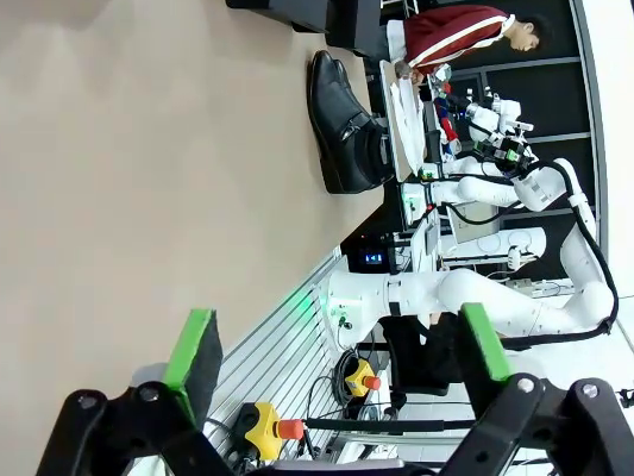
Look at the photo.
Measured along its longest side, the shoe at (347, 133) is about 10.1 in.
The width across the shoe at (347, 133) works out to 4.1 in.
